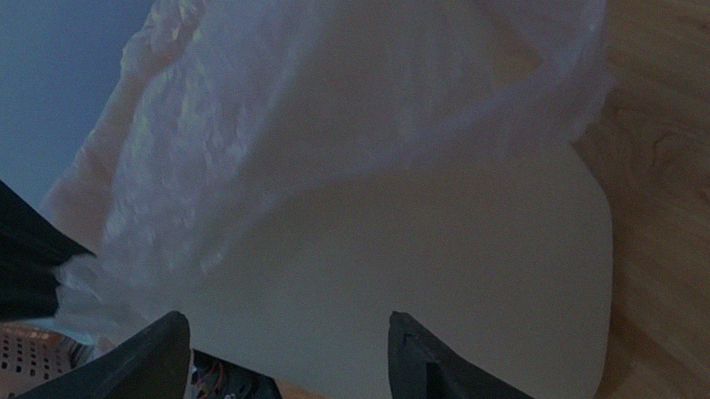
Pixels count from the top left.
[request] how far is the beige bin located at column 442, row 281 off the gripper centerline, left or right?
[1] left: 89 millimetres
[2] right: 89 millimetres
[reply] 2
